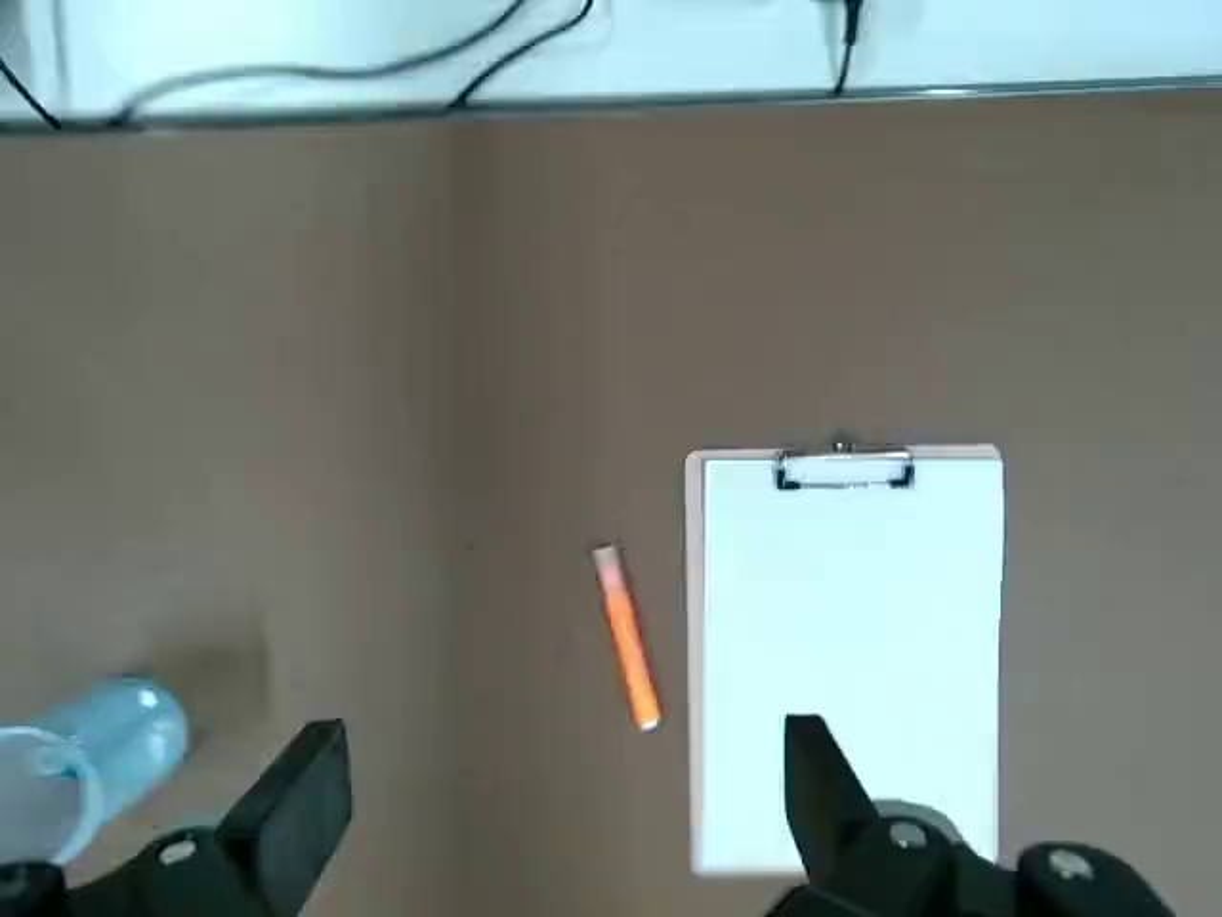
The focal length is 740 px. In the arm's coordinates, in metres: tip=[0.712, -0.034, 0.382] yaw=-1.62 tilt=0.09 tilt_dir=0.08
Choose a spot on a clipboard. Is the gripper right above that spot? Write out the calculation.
Clipboard: pixel (846, 562)
Spot straight below the gripper: (609, 525)
Error right in the picture ≈ 0.168 m
Error up in the picture ≈ -0.028 m
Picture right, in the arm's axes = (cos(yaw), sin(yaw)) = (cos(-1.62), sin(-1.62)) = (-0.049, -0.999)
Picture up, in the arm's axes = (-sin(yaw), cos(yaw)) = (0.999, -0.049)
Move = error right · picture right + error up · picture up = 0.168 · (-0.049, -0.999) + (-0.028) · (0.999, -0.049) = (-0.036, -0.166) m
New position = tip + move = (0.712, -0.034) + (-0.036, -0.166) = (0.676, -0.200) m
Length of the move = √((-0.036)² + (-0.166)²) = 0.170 m
Lined up (within 0.02 m)? 0.170 ≥ 0.02, so no
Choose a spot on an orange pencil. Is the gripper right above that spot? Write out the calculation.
Orange pencil: pixel (617, 600)
Spot straight below the gripper: (609, 525)
Error right in the picture ≈ 0.005 m
Error up in the picture ≈ -0.053 m
Picture right, in the arm's axes = (cos(yaw), sin(yaw)) = (cos(-1.62), sin(-1.62)) = (-0.049, -0.999)
Picture up, in the arm's axes = (-sin(yaw), cos(yaw)) = (0.999, -0.049)
Move = error right · picture right + error up · picture up = 0.005 · (-0.049, -0.999) + (-0.053) · (0.999, -0.049) = (-0.053, -0.002) m
New position = tip + move = (0.712, -0.034) + (-0.053, -0.002) = (0.659, -0.036) m
Length of the move = √((-0.053)² + (-0.002)²) = 0.053 m
Lined up (within 0.02 m)? 0.053 ≥ 0.02, so no
